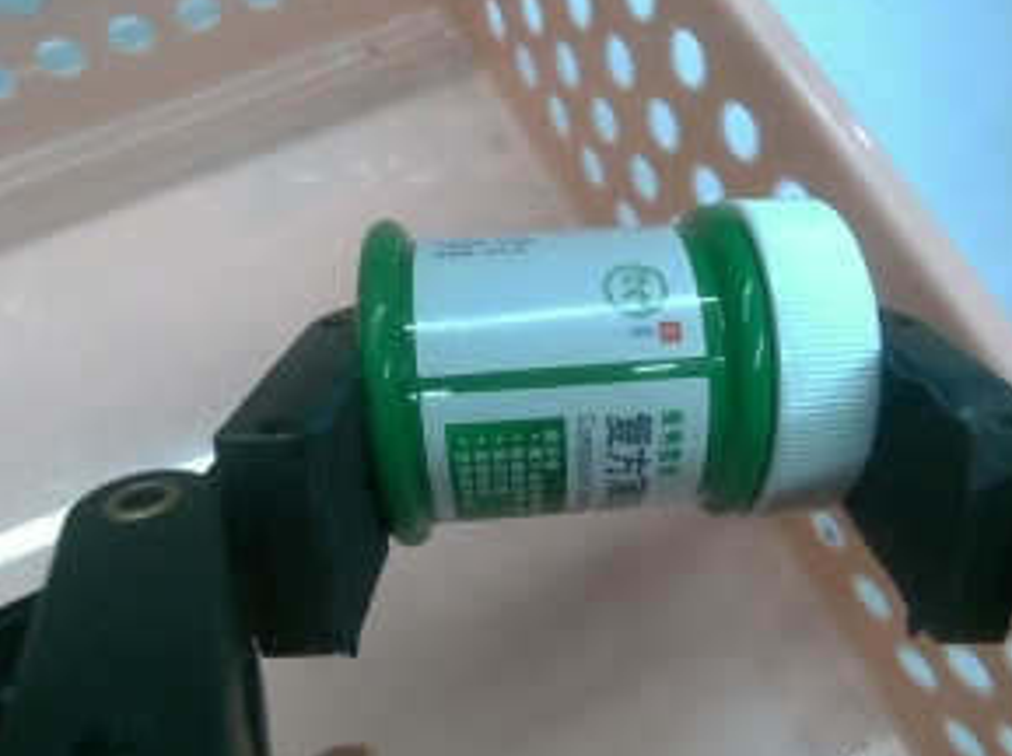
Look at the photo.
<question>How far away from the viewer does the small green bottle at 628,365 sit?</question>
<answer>7.4 centimeters.</answer>
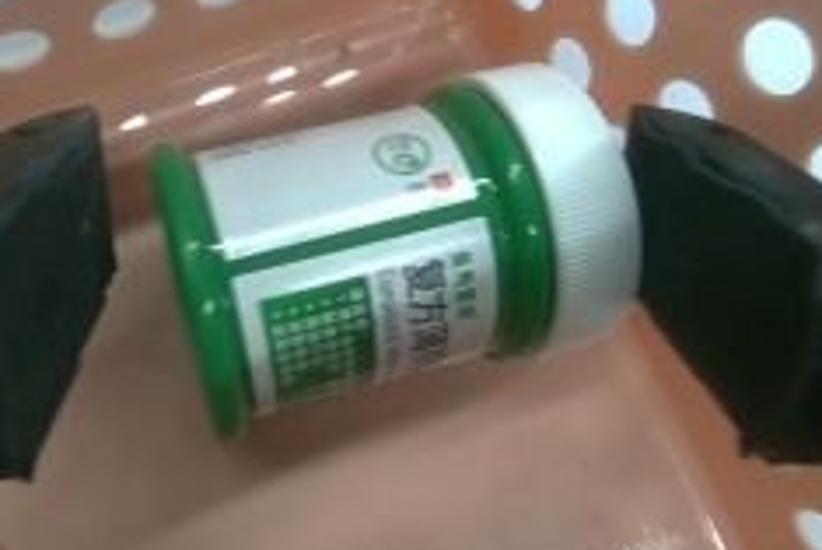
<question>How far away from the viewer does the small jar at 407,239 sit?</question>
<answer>8.7 centimeters.</answer>
